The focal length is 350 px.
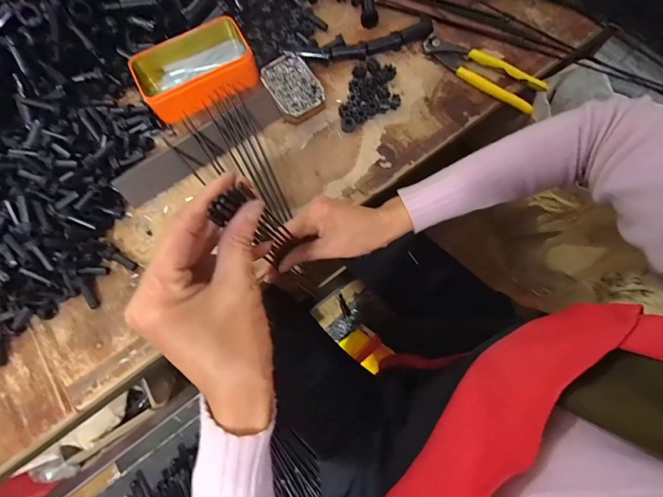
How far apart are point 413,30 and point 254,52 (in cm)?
21.0

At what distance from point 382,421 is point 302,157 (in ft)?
1.20

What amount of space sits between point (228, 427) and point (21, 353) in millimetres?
340

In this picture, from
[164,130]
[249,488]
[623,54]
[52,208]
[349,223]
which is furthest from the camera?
[623,54]

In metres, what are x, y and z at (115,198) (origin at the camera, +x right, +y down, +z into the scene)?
(-0.260, -0.061, 0.428)

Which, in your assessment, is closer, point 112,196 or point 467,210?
point 467,210

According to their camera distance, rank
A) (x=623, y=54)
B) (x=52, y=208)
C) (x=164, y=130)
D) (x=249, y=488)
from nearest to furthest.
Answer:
(x=249, y=488) → (x=52, y=208) → (x=164, y=130) → (x=623, y=54)

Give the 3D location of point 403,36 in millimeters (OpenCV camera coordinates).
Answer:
(95, -278, 453)

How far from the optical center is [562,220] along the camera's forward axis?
0.49 m

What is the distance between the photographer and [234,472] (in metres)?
0.21

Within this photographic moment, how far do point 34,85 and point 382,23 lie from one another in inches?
18.08

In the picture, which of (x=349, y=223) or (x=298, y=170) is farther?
(x=298, y=170)

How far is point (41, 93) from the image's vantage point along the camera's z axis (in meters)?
0.45

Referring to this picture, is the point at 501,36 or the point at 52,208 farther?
the point at 501,36

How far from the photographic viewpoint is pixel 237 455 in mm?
213

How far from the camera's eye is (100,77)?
0.46 m

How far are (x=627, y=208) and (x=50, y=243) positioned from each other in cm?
56.4

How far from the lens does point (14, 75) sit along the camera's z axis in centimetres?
42.5

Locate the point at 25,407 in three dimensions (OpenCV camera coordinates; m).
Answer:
(-0.324, 0.169, 0.383)

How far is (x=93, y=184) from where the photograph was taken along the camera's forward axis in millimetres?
417

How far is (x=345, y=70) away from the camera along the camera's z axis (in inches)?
18.46

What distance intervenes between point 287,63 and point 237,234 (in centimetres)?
33.5

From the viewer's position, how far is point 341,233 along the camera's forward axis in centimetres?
36.1
